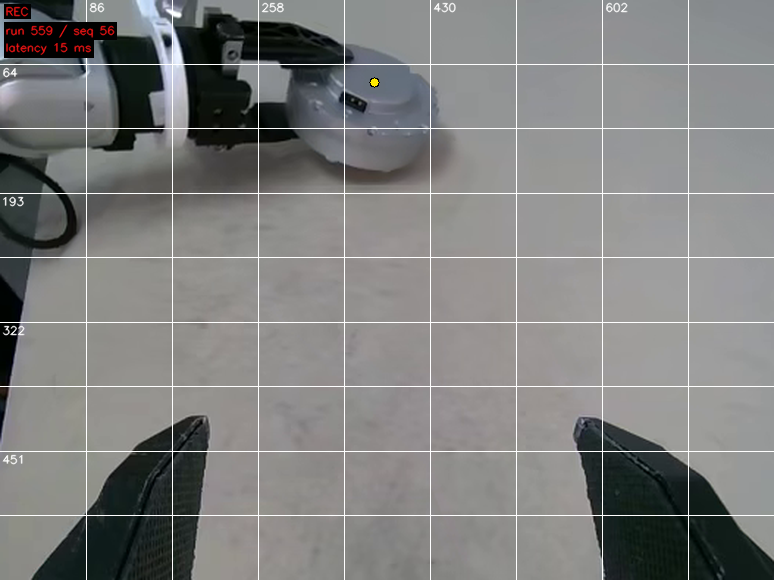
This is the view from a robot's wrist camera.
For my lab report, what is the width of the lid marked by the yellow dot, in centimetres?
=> 8.7
